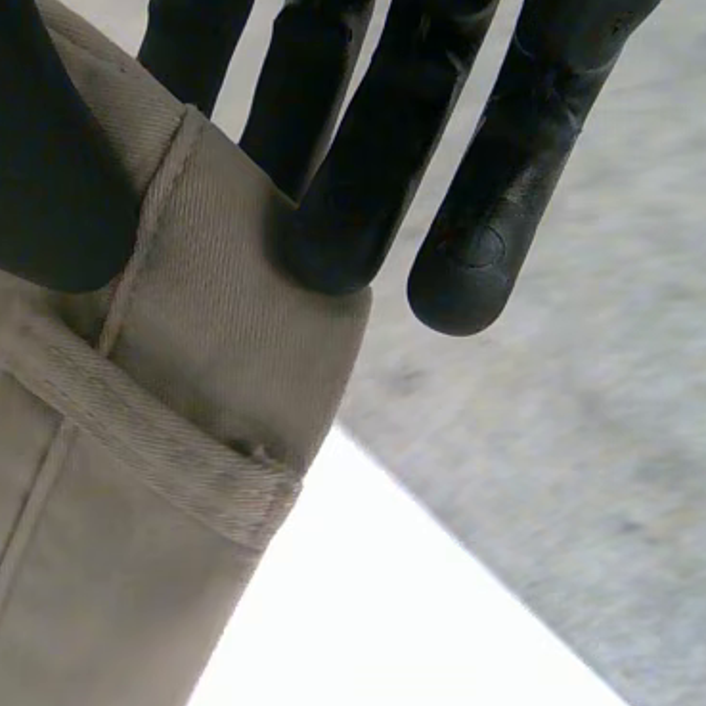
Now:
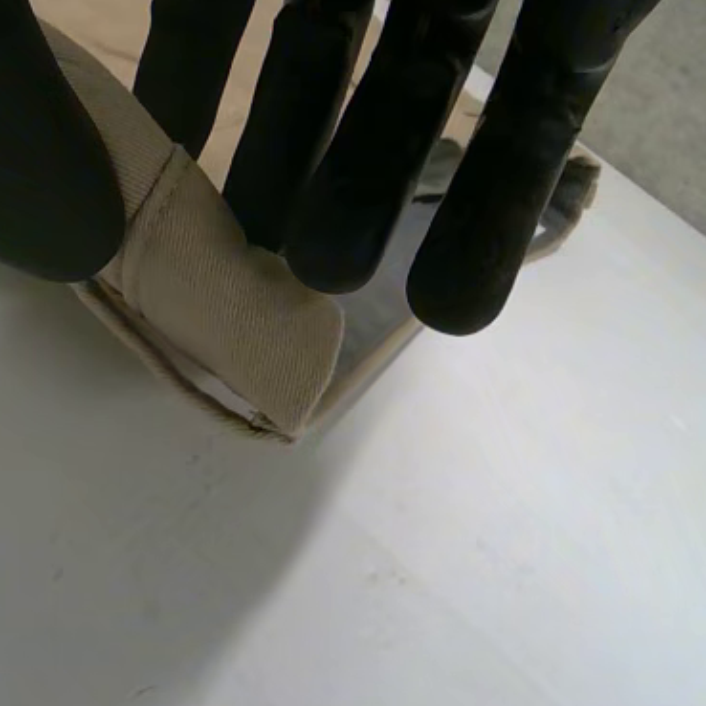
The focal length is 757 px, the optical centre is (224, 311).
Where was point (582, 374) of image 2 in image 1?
out of view
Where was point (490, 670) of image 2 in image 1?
out of view
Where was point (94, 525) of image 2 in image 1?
out of view
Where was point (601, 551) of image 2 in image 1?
out of view
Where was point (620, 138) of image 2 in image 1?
[437, 488]
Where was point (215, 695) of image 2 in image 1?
out of view
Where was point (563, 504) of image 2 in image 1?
out of view
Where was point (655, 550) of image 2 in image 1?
out of view
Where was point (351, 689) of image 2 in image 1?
out of view
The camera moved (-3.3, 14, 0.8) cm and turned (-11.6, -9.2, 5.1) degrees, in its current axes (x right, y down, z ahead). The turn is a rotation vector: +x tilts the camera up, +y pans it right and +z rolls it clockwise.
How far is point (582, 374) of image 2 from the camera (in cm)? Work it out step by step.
In image 1: out of view, so can't triangulate
Estimated depth ≈ 28.7 cm
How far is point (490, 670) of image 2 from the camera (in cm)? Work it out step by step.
In image 1: out of view, so can't triangulate
Estimated depth ≈ 16.7 cm
